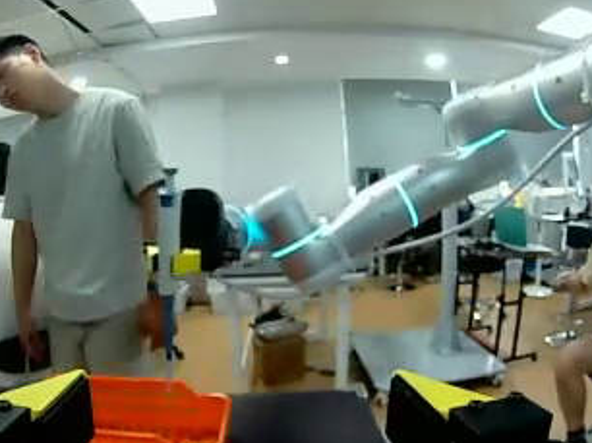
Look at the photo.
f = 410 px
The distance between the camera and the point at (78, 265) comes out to 0.9 meters.
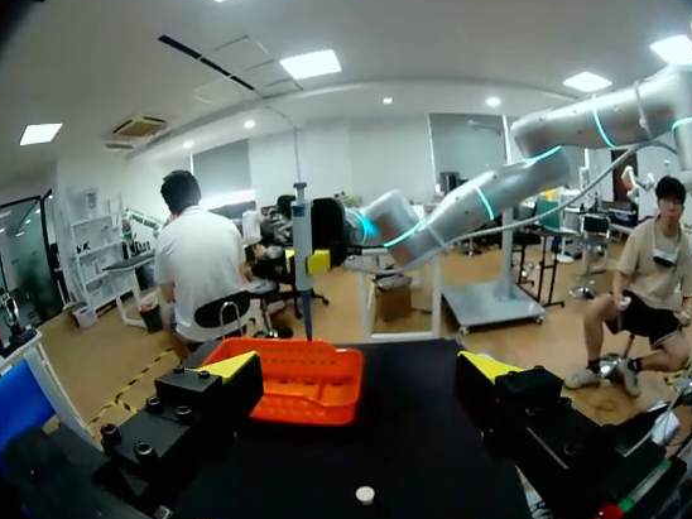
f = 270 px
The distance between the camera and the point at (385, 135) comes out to 4.7 meters.
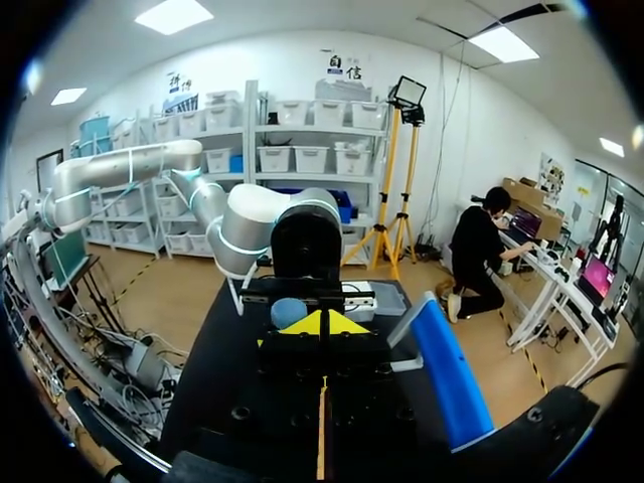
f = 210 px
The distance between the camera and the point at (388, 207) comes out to 2.4 meters.
